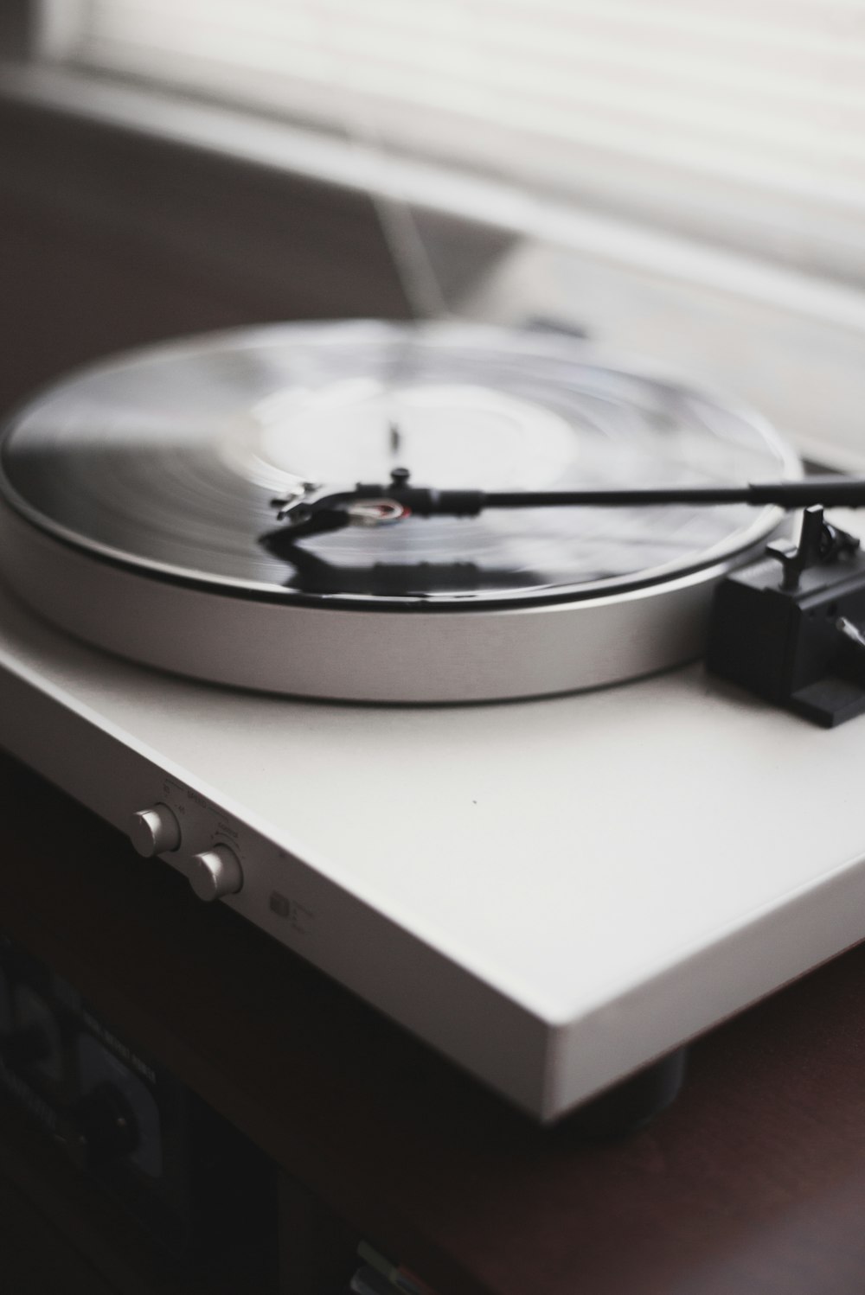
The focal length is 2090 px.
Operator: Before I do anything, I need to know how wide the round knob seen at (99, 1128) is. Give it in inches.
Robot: Roughly 1.1 in.
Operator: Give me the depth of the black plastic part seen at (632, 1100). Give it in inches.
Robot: Roughly 24.6 in.
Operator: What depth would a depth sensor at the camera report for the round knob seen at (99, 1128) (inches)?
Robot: Roughly 28.7 in.
